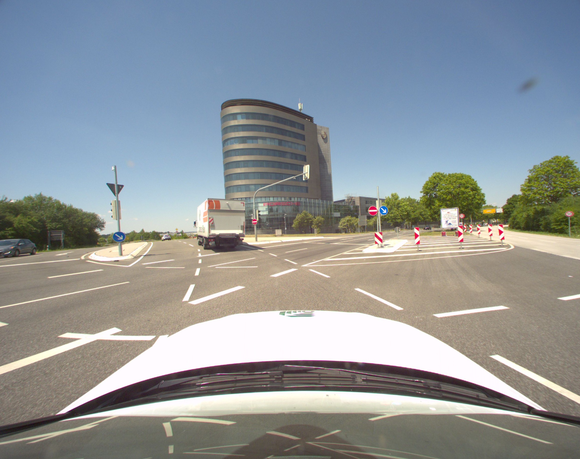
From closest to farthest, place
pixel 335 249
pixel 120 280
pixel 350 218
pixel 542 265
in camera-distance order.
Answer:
pixel 120 280, pixel 542 265, pixel 335 249, pixel 350 218

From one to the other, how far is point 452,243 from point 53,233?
6599 centimetres

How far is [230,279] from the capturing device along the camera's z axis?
6886mm

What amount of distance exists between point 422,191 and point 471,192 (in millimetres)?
9969

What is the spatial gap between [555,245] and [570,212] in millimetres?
17293

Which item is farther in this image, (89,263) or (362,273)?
(89,263)

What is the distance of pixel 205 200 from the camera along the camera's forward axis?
14.7 meters

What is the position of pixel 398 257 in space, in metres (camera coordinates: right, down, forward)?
(5.33, 1.46, 11.10)

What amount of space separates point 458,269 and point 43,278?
14.7 m

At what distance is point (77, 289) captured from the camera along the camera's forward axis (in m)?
6.10

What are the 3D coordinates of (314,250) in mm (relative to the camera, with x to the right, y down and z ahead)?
(1452, 1564, 15326)

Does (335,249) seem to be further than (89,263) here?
Yes

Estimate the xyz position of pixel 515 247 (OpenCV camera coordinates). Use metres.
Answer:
(13.48, 1.16, 13.20)

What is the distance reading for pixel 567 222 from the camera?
29173mm

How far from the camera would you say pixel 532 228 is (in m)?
41.5

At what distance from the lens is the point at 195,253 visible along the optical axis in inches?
578

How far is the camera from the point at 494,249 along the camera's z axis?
12.6 m

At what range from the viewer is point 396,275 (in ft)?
22.6

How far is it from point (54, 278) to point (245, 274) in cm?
676

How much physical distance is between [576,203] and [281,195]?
5710 centimetres

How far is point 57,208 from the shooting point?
162 ft

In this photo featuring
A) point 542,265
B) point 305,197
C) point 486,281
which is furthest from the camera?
point 305,197

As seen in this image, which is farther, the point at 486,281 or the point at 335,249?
the point at 335,249
